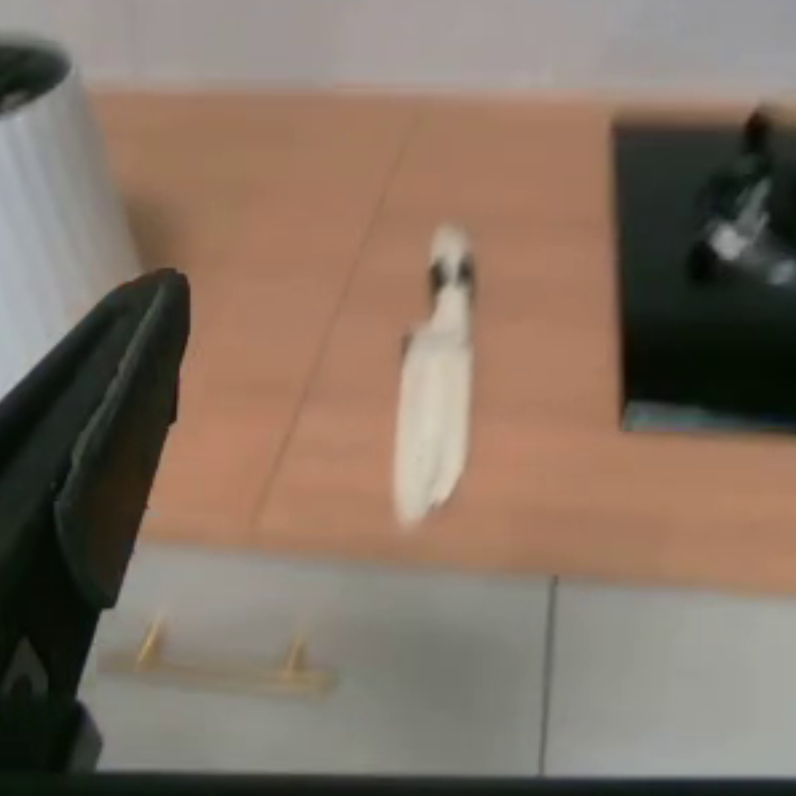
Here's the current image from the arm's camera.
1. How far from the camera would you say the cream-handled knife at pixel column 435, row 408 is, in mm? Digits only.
501
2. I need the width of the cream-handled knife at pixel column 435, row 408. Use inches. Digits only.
1.6
